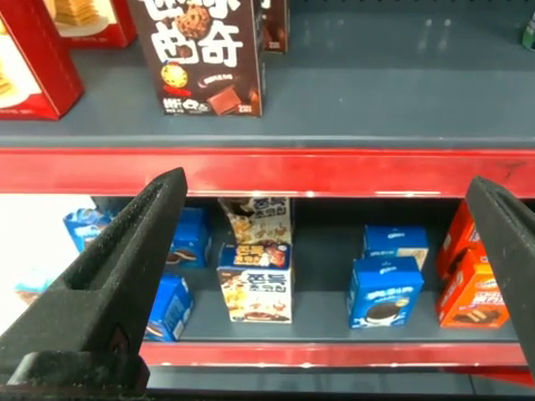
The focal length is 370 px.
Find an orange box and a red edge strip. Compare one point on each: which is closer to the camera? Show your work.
Orange box: at (469, 306), depth ≈ 51.9 cm
Red edge strip: at (362, 173), depth ≈ 29.5 cm
Compare the depths: 29.5 < 51.9
Answer: red edge strip
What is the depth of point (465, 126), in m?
0.314
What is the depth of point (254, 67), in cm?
27.3
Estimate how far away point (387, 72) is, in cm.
37.8
